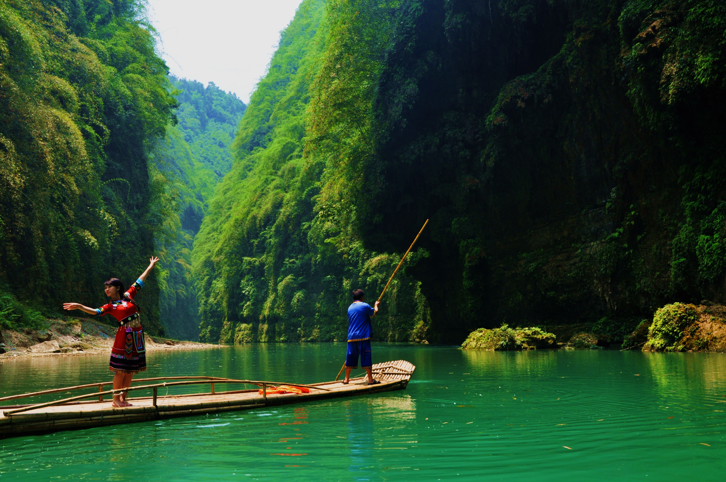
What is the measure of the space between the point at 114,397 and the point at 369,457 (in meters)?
3.72

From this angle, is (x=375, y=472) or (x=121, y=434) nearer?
(x=375, y=472)

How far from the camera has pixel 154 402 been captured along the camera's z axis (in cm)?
663

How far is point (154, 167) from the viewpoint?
126ft

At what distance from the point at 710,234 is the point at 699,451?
13137 millimetres

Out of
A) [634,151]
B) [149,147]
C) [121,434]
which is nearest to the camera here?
[121,434]

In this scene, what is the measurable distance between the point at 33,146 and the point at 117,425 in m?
18.4

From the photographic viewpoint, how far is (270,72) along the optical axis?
64.6 m

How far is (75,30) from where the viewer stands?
99.6 feet

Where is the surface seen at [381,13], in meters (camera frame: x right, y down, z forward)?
(0.93, -11.26, 26.55)

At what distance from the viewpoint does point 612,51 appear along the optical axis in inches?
740

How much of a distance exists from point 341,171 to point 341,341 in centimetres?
1611

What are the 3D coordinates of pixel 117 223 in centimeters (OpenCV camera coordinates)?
(-1377, -98, 3019)

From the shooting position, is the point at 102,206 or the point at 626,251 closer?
the point at 626,251

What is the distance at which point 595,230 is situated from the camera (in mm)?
20266

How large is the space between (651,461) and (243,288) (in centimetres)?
4736

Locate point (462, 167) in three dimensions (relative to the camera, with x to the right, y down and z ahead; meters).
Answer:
(4.46, -3.30, 24.03)

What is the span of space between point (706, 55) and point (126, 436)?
53.1ft

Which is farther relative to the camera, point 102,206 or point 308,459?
point 102,206

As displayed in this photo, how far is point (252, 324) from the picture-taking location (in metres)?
48.6

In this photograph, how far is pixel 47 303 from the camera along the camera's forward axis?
22.7 meters

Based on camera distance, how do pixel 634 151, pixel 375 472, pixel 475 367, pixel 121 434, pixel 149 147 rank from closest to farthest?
pixel 375 472, pixel 121 434, pixel 475 367, pixel 634 151, pixel 149 147

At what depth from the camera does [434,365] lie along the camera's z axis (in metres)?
13.9
